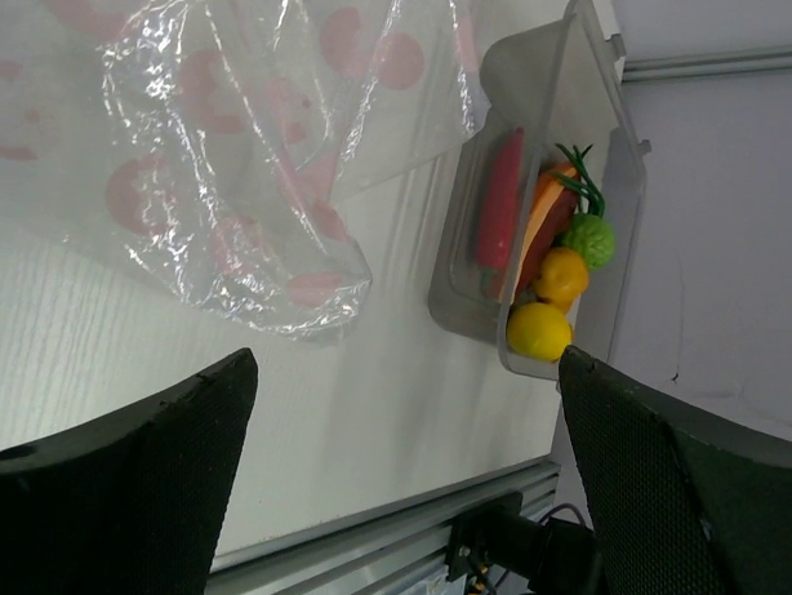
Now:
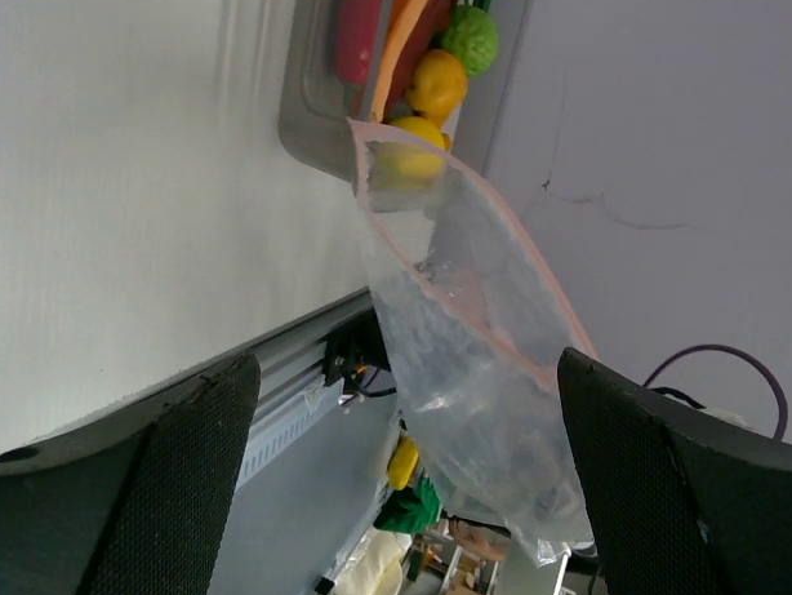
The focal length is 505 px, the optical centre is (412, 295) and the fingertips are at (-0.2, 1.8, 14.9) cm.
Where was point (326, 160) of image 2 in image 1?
[466, 331]
